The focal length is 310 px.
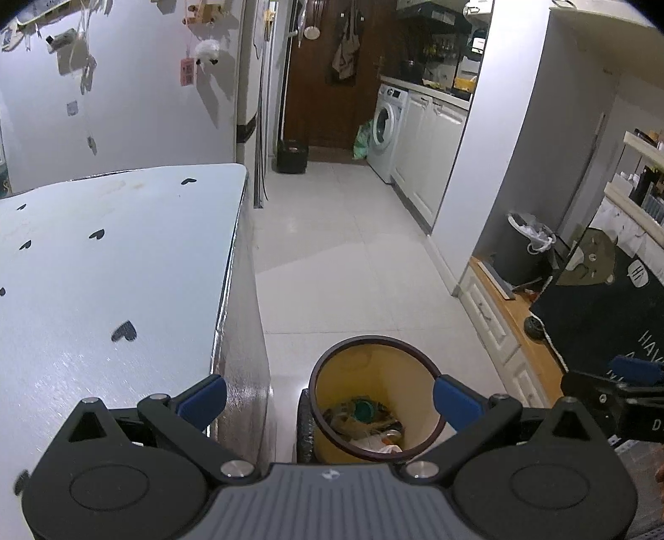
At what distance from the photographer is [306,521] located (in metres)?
0.041

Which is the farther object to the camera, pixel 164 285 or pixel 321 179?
pixel 321 179

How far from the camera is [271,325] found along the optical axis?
1.223 metres

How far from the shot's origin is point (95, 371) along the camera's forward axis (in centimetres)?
19.8

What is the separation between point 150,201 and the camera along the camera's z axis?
1.405ft

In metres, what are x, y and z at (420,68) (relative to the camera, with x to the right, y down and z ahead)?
(0.785, -1.833, 2.317)

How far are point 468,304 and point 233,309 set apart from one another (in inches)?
52.26

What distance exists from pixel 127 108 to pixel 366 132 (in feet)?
7.817

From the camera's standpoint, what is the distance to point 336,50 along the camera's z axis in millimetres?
2434

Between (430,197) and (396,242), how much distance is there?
14.54 inches

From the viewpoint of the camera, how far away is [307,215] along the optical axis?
1.955 meters

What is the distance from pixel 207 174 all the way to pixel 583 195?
1.488 metres

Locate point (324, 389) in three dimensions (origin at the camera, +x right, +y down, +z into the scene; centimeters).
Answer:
(-1.5, 23.1, 57.7)

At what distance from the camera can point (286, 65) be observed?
2.372 meters

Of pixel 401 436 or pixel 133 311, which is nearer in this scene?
pixel 133 311

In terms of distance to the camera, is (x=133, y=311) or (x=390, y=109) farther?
(x=390, y=109)

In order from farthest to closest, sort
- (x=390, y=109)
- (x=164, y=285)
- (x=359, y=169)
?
(x=359, y=169)
(x=390, y=109)
(x=164, y=285)

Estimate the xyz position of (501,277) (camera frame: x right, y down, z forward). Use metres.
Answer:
(0.762, 0.015, 1.264)

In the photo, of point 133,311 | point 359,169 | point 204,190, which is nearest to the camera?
point 133,311

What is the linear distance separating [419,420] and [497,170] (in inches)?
43.26

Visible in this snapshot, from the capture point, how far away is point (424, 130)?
186.1cm

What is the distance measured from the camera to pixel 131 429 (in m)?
0.075

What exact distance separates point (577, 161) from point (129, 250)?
154.8 cm
